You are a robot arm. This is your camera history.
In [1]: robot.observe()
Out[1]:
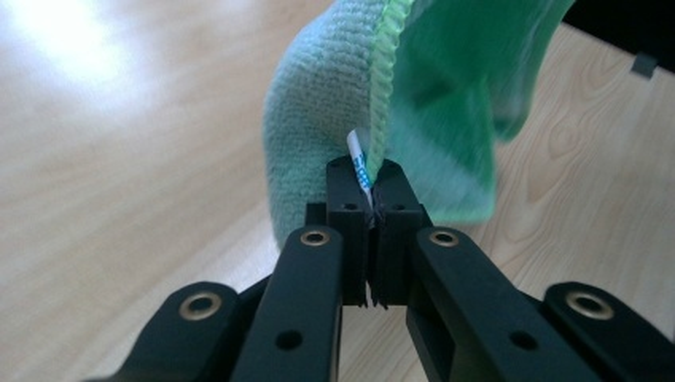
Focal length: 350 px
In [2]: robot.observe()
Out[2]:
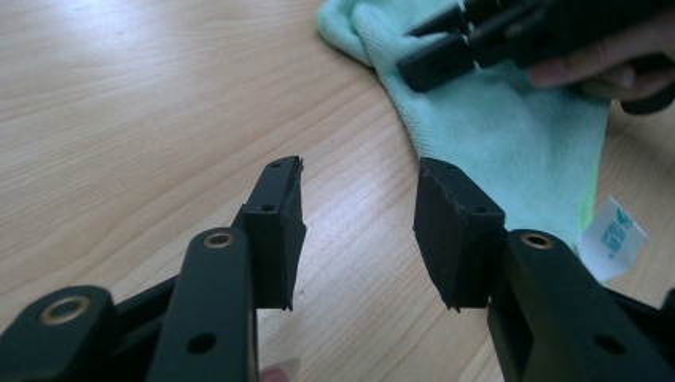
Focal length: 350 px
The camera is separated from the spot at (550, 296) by 58 mm.
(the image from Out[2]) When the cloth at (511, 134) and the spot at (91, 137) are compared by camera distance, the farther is the cloth at (511, 134).
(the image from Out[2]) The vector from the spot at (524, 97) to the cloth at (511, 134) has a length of 33 mm.
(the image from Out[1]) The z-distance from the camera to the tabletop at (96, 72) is 258 mm.
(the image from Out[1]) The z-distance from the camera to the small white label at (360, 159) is 99 mm.
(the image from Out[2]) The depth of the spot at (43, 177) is 154 mm.
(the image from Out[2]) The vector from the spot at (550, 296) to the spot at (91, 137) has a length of 198 mm.
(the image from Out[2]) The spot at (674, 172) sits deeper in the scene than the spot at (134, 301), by 147 mm.
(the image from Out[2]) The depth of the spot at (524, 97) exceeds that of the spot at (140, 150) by 49 mm.
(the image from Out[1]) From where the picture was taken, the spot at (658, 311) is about 205 mm away.
